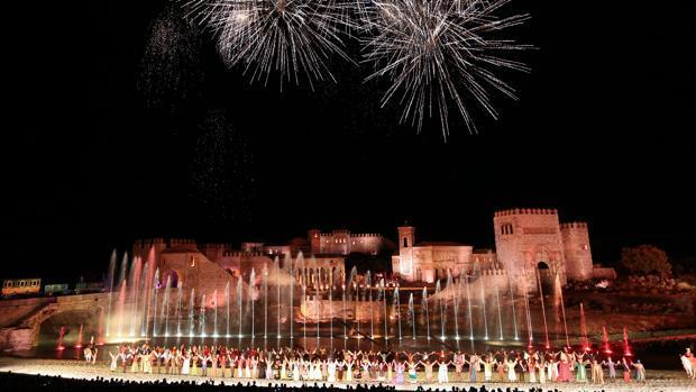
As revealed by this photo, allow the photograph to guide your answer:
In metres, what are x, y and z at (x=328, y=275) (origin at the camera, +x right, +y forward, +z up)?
(-2.68, 54.41, -10.87)

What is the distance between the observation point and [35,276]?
42.6 m

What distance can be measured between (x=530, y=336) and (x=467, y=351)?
612 centimetres

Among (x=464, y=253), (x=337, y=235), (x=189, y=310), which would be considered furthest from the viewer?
(x=337, y=235)

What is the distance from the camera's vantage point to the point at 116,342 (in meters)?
30.4

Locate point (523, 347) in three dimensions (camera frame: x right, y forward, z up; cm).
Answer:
(1122, 2548, -968)

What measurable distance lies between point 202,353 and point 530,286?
30633 mm

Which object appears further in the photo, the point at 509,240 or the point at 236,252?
the point at 236,252

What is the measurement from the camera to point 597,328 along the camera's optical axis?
90.5ft

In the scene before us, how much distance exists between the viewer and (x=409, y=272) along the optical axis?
52.7 m

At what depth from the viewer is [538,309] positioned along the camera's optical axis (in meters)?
31.8

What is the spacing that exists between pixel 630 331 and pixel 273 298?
3248cm

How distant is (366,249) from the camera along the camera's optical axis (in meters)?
69.8

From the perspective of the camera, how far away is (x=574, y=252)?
40531 mm

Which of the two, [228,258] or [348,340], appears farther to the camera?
[228,258]

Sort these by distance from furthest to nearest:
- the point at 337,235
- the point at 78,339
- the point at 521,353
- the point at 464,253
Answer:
the point at 337,235 → the point at 464,253 → the point at 78,339 → the point at 521,353

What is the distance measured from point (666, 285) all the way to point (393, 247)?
4105cm

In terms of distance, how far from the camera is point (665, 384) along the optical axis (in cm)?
1321

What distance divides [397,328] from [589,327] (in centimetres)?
1434

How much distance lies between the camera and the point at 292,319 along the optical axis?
38.4 meters

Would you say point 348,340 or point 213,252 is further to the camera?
point 213,252

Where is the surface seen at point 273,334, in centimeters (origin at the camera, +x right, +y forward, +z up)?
(-653, 3488, -1207)

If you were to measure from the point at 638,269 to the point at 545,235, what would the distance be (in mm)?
10338
